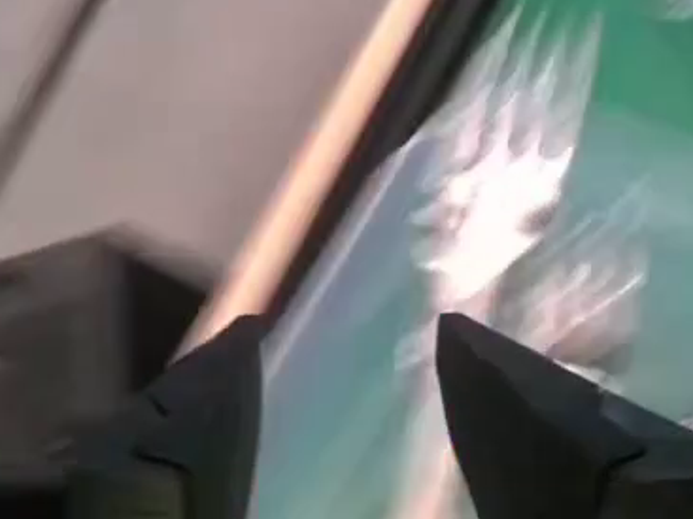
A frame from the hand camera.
Question: Looking at this photo, what's the depth of the surface at [416, 153], in inches?
Answer: 8.8 inches

Question: What's the z-distance of the surface at [123, 72] from the camera, in inches?
Answer: 56.3 inches

Question: Which object lies further away from the lens, the surface at [108, 518] or the surface at [240, 436]?
Answer: the surface at [240, 436]

Question: Distance between the surface at [240, 436] and the surface at [416, 153] please
Answer in inches.
Answer: 6.3 inches

Question: In the actual world, the surface at [108, 518] is how far from the surface at [165, 61], in inches?
Answer: 58.5 inches

Question: Depth check: is the surface at [155, 435] in front of the surface at [165, 61] from the camera's point of view?
Answer: yes

Question: How far is the surface at [155, 435] away from the surface at [123, 72], in inches?
Answer: 60.5 inches

Question: How far does the camera sit from the surface at [246, 389], in inches?
Answer: 3.3 inches

